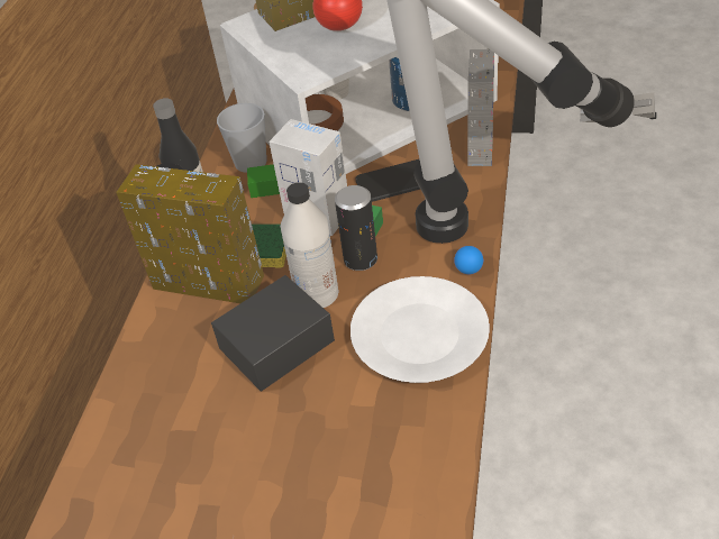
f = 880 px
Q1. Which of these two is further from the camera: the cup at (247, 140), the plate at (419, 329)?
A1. cup

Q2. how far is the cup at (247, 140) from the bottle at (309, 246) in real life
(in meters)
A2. 0.35

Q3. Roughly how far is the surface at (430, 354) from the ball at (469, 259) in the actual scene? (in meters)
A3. 0.16

